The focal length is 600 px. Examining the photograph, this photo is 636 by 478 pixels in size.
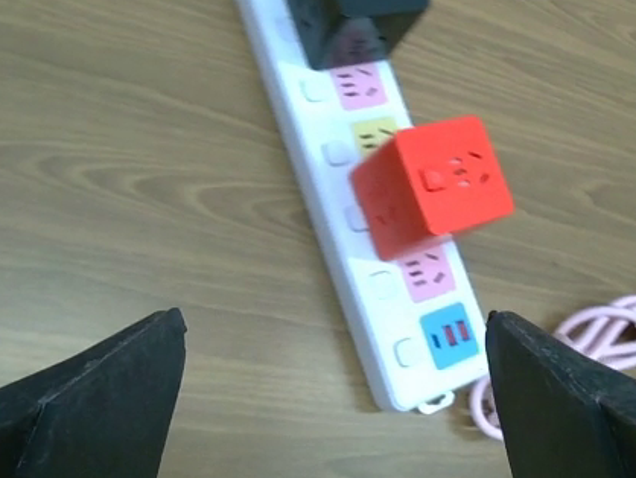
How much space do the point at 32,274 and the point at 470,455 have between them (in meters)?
0.277

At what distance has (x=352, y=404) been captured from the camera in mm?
353

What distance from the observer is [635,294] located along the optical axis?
1.474ft

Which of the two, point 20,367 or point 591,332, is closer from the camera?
point 20,367

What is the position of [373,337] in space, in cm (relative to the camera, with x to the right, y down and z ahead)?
(3.2, 5.6, 34.0)

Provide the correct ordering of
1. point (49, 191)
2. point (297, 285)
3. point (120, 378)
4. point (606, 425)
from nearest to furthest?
point (606, 425)
point (120, 378)
point (49, 191)
point (297, 285)

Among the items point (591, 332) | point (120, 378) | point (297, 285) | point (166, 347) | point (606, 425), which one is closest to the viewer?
point (606, 425)

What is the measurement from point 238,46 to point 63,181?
13.9 cm

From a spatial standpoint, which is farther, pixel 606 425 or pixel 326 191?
pixel 326 191

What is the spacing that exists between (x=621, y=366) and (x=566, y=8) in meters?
0.310

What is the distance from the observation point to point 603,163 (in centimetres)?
47.3

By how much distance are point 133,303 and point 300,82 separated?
0.162 meters

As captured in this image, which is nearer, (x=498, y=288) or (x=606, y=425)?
(x=606, y=425)

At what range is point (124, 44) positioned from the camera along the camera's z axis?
364mm

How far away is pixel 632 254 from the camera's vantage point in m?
0.460

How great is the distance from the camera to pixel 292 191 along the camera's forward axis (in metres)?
0.376

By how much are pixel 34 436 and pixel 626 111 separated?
0.532 metres

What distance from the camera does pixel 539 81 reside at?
473mm

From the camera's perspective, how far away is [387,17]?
12.97 inches

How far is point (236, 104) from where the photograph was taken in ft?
1.242

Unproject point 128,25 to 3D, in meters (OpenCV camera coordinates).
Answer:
(-0.113, -0.128, 0.369)

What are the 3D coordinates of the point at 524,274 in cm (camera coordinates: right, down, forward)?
(14.9, 2.6, 41.9)

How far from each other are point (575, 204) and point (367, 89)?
0.648 ft
